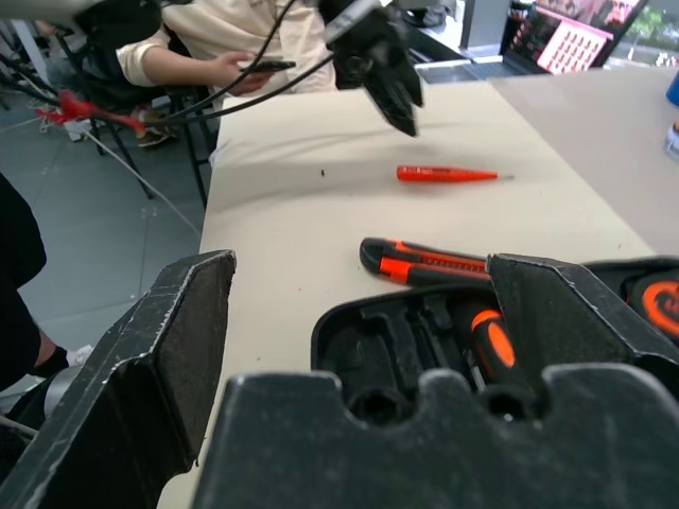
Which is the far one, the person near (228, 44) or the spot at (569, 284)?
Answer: person near (228, 44)
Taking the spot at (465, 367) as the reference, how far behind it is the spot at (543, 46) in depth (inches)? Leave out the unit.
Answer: 22.8
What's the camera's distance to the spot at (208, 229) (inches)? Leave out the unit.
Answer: 15.5
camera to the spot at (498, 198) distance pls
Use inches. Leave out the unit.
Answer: 14.8
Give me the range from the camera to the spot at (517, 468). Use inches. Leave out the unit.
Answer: 1.7
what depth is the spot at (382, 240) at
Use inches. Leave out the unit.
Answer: 13.1
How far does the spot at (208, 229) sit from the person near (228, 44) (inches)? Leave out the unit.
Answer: 28.9
